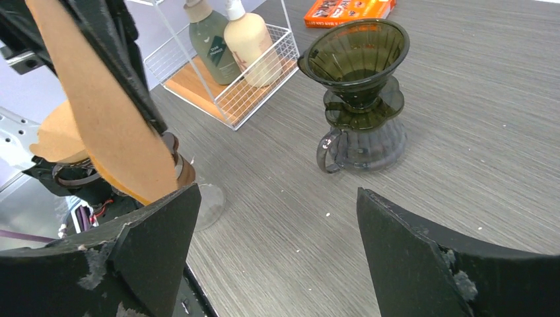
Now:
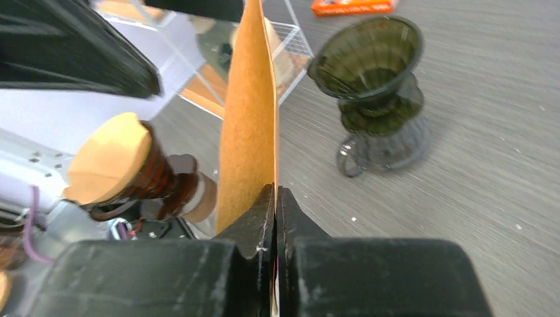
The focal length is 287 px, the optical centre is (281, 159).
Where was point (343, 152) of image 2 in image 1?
[324, 146]
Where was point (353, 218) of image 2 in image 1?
[327, 214]
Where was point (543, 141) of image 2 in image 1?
[504, 154]
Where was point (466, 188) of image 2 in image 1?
[435, 191]
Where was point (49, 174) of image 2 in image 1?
[9, 139]
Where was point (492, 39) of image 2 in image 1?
[465, 63]
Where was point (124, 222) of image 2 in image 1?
[86, 206]
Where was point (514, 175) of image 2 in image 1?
[478, 182]
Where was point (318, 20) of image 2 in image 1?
[309, 30]
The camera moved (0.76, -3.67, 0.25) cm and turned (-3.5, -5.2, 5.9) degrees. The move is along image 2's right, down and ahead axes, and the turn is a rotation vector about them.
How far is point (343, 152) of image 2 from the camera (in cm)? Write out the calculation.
Match in image 1: (324, 146)
Lens distortion: small
Without the rotation = (324, 146) rotated by (3.5, 5.2, -5.9) degrees = (349, 122)
Shift in y = 122 - 152 = -30 px
Pixels from centre = 122 - 159 = -37 px
Depth = (focal length · move down - pixels from centre · move ahead) / shift = (287 · (-3.67) - (-37) · 0.25) / (-30) = (-1053.29 - (-9.25)) / (-30) = -1044.04 / (-30) = 34.8 cm
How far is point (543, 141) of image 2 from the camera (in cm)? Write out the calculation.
Match in image 1: (504, 154)
Lens distortion: small
Without the rotation = (504, 154) rotated by (3.5, 5.2, -5.9) degrees = (548, 109)
Shift in y = 109 - 141 = -32 px
Pixels from centre = 109 - 159 = -50 px
Depth = (focal length · move down - pixels from centre · move ahead) / shift = (287 · (-3.67) - (-50) · 0.25) / (-32) = (-1053.29 - (-12.5)) / (-32) = -1040.79 / (-32) = 32.5 cm
